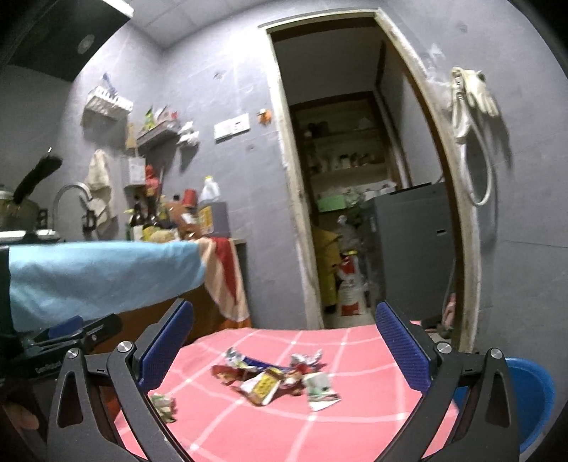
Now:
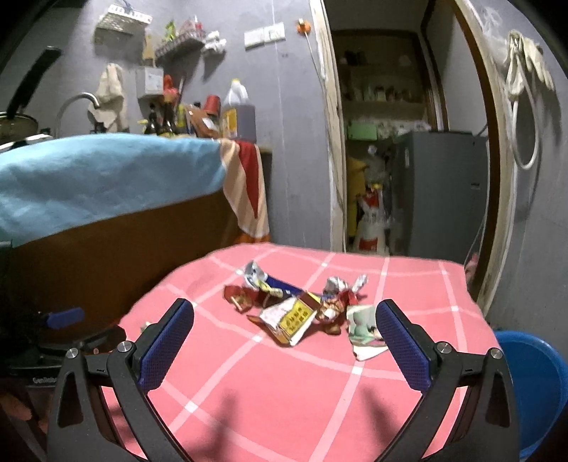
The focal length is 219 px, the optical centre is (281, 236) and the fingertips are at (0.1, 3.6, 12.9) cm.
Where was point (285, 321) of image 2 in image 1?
[257, 388]
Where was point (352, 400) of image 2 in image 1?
[307, 436]
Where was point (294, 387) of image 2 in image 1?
[265, 431]
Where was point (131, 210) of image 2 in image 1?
[133, 307]
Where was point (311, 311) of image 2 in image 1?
[276, 380]
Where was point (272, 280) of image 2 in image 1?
[248, 360]
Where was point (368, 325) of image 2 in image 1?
[321, 386]
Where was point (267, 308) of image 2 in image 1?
[246, 380]
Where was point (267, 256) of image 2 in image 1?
[245, 340]
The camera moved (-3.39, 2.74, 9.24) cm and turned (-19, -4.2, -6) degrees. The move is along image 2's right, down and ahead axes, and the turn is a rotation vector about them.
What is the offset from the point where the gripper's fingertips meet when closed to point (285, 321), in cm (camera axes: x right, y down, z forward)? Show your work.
Match in image 1: (257, 388)
Lens distortion: too large to triangulate
Depth ≈ 20.3 cm
Right of the camera ≈ 0.3 cm
Down from the camera ≈ 8.3 cm
Offset = (right, down, depth) − fingertips = (0.3, 8.3, 20.3) − (0.1, 3.6, 12.9) = (0.2, 4.7, 7.4) cm
Would the fingertips close on that exact spot? no
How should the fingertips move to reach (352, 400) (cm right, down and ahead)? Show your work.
Match in image 1: (307, 436)
Lens distortion: too large to triangulate
Depth ≈ 13.0 cm
Right of the camera ≈ 5.6 cm
Down from the camera ≈ 13.0 cm
Offset = (right, down, depth) − fingertips = (5.6, 13.0, 13.0) − (0.1, 3.6, 12.9) = (5.5, 9.4, 0.1) cm
Would the fingertips close on that exact spot? no
